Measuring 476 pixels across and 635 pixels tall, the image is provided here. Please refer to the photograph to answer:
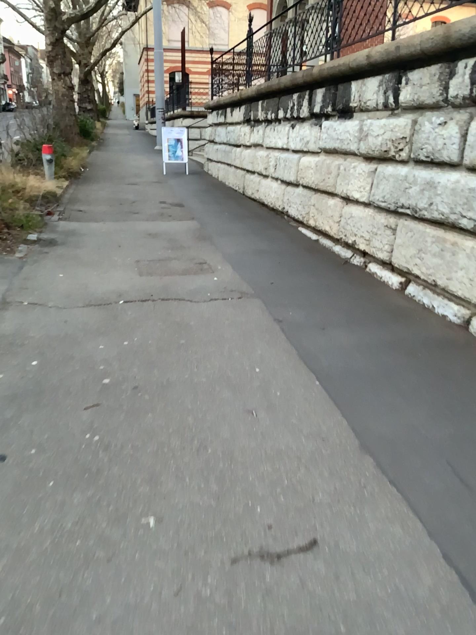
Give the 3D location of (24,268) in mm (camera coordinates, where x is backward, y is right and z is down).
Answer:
(-4867, -1953, -392)

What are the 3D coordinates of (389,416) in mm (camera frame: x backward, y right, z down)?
(-2713, 781, 545)

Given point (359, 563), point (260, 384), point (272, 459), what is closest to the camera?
point (359, 563)

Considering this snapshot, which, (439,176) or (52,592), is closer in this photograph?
(52,592)

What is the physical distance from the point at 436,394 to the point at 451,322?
3.93 feet

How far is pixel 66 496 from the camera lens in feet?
6.93

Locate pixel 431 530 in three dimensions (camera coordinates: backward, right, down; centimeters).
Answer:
(-197, 72, 82)

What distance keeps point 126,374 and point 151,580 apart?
4.92ft

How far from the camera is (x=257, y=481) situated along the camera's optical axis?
7.29 ft

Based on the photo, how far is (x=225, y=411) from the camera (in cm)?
275

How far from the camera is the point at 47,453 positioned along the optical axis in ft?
7.77

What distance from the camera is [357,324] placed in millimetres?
3877

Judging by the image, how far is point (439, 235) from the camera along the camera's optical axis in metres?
4.18

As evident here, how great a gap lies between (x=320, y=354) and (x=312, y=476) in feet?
4.08

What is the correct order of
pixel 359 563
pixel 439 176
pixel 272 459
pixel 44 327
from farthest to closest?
pixel 439 176 → pixel 44 327 → pixel 272 459 → pixel 359 563

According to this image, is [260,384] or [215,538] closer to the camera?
[215,538]

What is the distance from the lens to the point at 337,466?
2322 millimetres

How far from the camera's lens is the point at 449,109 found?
13.6 ft

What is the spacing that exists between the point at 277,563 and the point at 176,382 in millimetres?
1396

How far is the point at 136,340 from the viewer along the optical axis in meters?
3.54

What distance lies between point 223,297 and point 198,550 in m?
2.64

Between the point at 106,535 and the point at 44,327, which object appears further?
the point at 44,327

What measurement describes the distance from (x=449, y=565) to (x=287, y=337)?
2.00 meters
